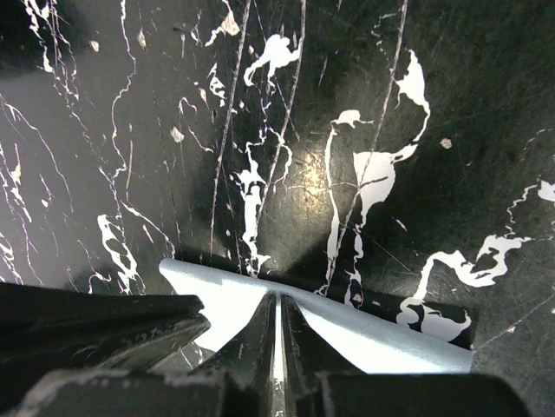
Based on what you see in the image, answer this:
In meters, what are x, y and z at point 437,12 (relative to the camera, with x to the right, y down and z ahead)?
(0.038, -0.048, 0.081)

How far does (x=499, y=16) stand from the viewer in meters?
0.076

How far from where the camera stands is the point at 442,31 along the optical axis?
0.270 feet

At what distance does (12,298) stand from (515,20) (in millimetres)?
154

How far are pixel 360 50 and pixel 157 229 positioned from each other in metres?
0.140

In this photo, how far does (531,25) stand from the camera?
7.4cm

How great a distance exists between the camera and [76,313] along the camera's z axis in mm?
111

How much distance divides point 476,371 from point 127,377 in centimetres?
3.1

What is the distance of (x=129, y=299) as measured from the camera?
0.129 m

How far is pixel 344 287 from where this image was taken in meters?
0.140

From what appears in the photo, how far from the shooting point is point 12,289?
0.106m

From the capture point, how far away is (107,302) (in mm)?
121

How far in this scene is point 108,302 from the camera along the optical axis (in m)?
0.121

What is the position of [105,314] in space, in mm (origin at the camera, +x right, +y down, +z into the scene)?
(-62, 36, 118)

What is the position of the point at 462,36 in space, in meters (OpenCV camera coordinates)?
(0.044, -0.042, 0.081)

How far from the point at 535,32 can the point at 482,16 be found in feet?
0.038
